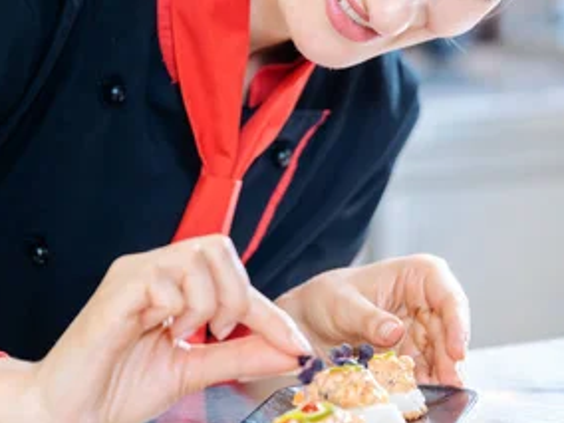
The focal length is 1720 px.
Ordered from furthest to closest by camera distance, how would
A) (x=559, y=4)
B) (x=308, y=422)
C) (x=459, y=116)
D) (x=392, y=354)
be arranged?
1. (x=559, y=4)
2. (x=459, y=116)
3. (x=392, y=354)
4. (x=308, y=422)

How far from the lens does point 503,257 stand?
3358mm

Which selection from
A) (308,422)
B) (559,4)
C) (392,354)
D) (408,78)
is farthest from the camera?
(559,4)

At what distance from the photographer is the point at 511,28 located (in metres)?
3.99

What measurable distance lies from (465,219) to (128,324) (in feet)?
7.28

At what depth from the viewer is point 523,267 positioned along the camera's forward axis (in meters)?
3.40

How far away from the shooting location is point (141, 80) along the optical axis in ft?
4.80

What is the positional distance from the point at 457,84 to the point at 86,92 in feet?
6.93

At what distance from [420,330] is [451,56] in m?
2.30

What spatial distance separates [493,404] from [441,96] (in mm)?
2027

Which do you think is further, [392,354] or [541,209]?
[541,209]

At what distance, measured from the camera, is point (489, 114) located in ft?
10.4

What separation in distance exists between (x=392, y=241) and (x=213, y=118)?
1733mm

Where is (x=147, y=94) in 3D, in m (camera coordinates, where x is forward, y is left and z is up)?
(1.47, 0.12, 0.10)

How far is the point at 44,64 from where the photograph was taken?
1.39 metres

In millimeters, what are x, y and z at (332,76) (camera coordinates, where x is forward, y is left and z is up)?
(1665, -49, 131)

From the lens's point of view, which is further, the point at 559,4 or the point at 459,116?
the point at 559,4

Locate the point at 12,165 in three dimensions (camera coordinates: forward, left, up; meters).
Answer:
(1.44, 0.23, 0.04)

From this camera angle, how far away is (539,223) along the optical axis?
3.39 metres

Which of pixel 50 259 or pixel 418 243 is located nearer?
pixel 50 259

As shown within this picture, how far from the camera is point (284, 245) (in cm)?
170

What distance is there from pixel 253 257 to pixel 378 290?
0.23 meters

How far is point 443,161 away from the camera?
10.5 ft
